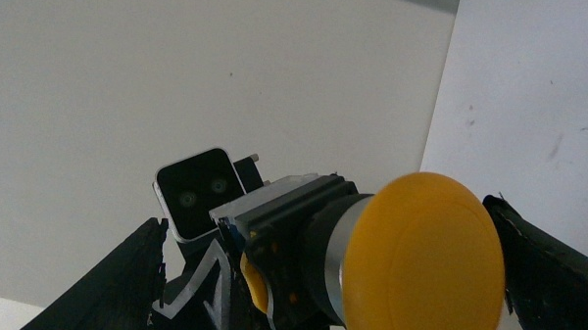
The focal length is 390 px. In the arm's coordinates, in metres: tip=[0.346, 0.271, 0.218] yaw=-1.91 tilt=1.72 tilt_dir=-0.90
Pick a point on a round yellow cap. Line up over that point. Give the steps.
Round yellow cap: pixel (423, 273)
Going straight down, the gripper lands at: (314, 222)
Gap right in the image ≈ 0.001 m
Gap up in the image ≈ -0.031 m
Image right, in the arm's axes = (cos(yaw), sin(yaw)) = (cos(-1.91), sin(-1.91)) = (-0.333, -0.943)
Image up, in the arm's axes = (-sin(yaw), cos(yaw)) = (0.943, -0.333)
Move = gap right × image right + gap up × image up = 0.001 × (-0.333, -0.943) + (-0.031) × (0.943, -0.333) = (-0.030, 0.009) m
Target = tip + move = (0.346, 0.271) + (-0.030, 0.009) = (0.316, 0.280) m
Distance to move = √((-0.030)² + 0.009²) = 0.031 m
Lined up before moving (within 0.02 m)? 0.031 ≥ 0.02, so no
